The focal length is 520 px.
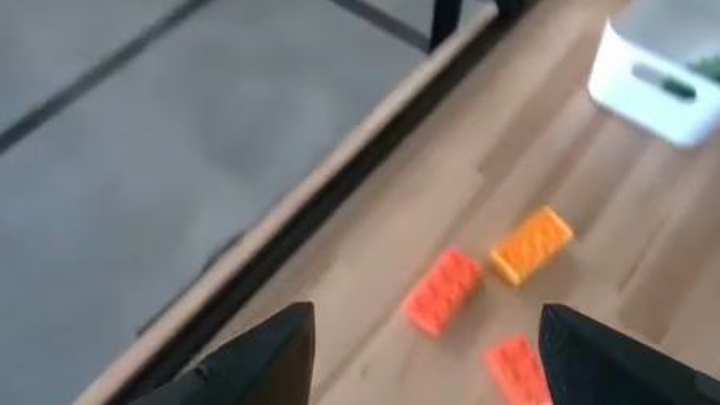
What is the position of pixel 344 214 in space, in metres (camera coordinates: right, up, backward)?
(-0.013, -0.011, -0.456)

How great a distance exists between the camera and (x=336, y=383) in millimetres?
382

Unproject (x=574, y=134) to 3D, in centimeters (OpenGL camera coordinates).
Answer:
(20.4, 6.5, -48.9)

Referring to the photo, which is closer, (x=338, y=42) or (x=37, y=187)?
(x=37, y=187)

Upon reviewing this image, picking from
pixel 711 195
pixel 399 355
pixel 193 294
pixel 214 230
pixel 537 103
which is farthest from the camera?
pixel 214 230

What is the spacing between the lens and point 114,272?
1.38m

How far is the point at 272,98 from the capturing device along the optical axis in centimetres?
165.9

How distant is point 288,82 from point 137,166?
52.0cm

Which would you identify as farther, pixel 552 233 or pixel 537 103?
pixel 537 103

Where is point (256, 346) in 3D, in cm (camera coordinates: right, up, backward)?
(-1.6, -2.3, -8.1)

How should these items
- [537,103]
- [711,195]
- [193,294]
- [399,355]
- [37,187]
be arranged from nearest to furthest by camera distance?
[399,355]
[193,294]
[711,195]
[537,103]
[37,187]

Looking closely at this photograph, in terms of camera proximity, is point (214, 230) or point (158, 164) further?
point (158, 164)

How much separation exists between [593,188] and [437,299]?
0.19 metres

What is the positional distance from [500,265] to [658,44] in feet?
1.05

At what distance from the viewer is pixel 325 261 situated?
17.08 inches

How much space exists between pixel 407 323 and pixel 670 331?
0.678 feet

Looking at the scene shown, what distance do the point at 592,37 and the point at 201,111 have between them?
1.31 meters

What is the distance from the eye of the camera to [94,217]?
1.46 metres

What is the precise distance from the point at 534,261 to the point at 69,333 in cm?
127.2

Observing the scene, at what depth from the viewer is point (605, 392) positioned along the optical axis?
79 millimetres

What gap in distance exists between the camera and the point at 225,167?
1530 millimetres

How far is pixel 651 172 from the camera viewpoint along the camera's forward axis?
18.17 inches

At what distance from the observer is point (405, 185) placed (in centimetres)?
46.8
